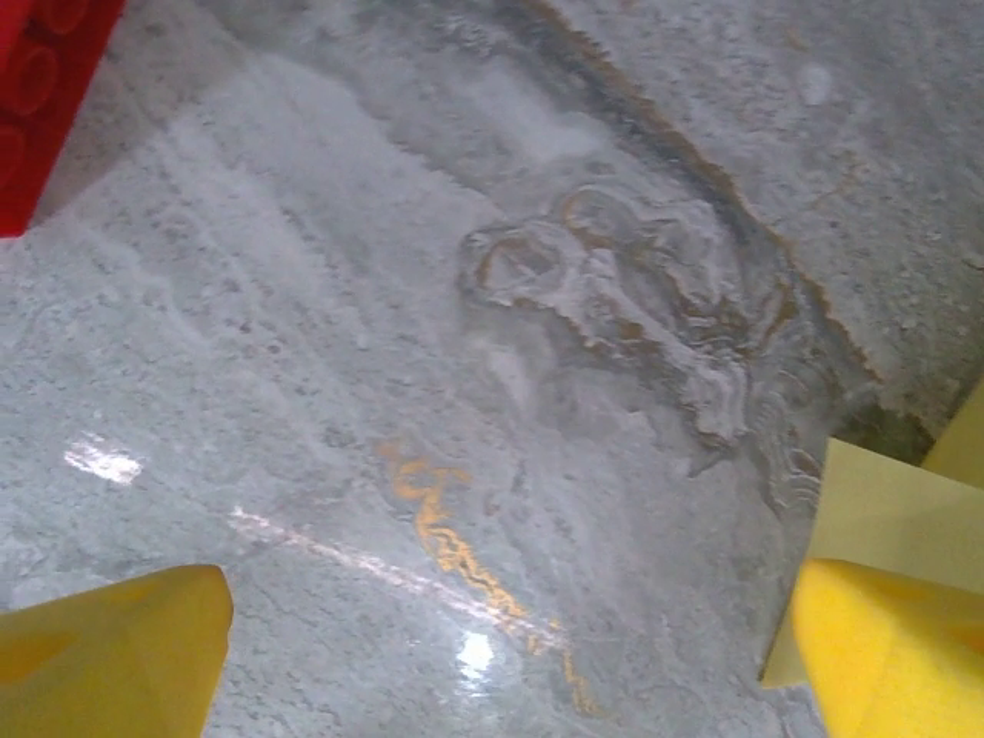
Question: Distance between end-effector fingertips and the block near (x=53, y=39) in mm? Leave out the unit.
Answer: 131

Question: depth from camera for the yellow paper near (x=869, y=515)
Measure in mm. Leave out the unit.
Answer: 183

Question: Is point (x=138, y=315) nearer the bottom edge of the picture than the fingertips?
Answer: no

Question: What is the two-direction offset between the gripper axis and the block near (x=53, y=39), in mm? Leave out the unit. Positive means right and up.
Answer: [-86, +79]

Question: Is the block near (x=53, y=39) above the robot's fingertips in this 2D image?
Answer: yes

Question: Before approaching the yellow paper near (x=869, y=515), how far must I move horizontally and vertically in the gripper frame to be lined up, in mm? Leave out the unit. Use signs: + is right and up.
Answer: [+111, -47]

